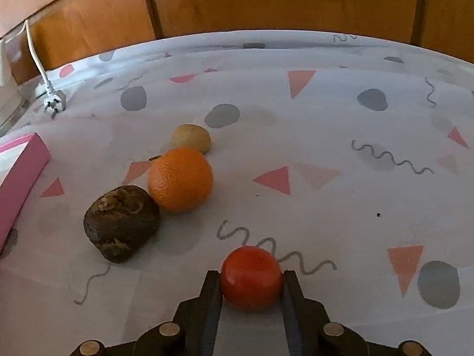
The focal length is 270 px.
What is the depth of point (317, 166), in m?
0.175
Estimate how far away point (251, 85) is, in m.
0.220
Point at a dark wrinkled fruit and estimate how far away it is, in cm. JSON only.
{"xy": [122, 218], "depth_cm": 13.0}
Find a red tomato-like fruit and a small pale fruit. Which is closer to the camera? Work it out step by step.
Red tomato-like fruit: at (250, 275), depth ≈ 10.8 cm
Small pale fruit: at (192, 136), depth ≈ 17.9 cm
Comparison: 10.8 < 17.9
Closer to the camera: red tomato-like fruit
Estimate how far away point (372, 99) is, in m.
0.211
